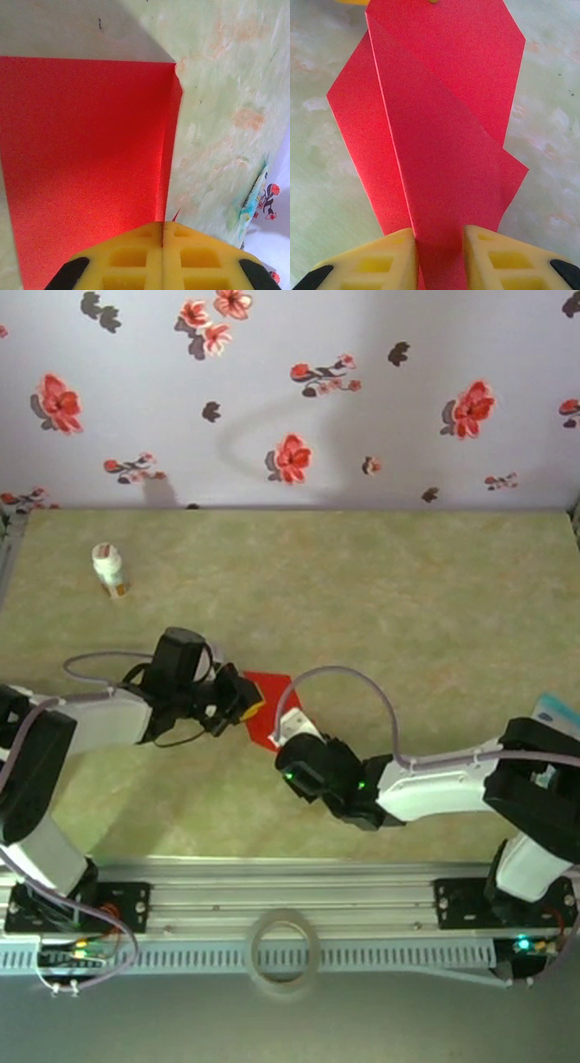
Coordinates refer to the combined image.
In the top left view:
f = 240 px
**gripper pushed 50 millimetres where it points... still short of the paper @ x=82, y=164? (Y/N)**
N

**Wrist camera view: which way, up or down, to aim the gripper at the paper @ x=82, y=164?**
up

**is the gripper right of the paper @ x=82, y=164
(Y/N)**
Y

